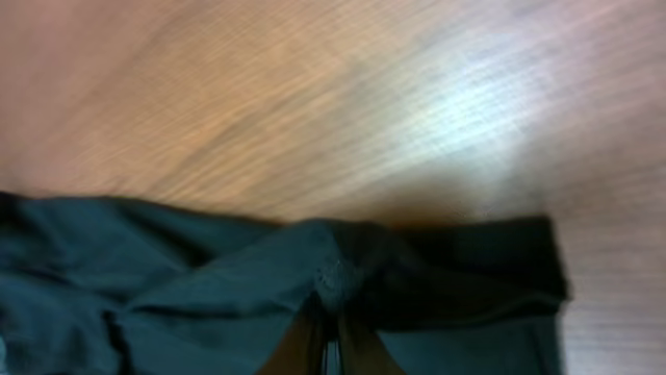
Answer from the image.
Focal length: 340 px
How far does the garment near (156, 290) sit to either side of the jaws, in cm?
15.3 centimeters left.
Compute the distance along the gripper's forward axis from the finger tips to the garment. Answer in cm.
The garment is 15.7 centimeters ahead.
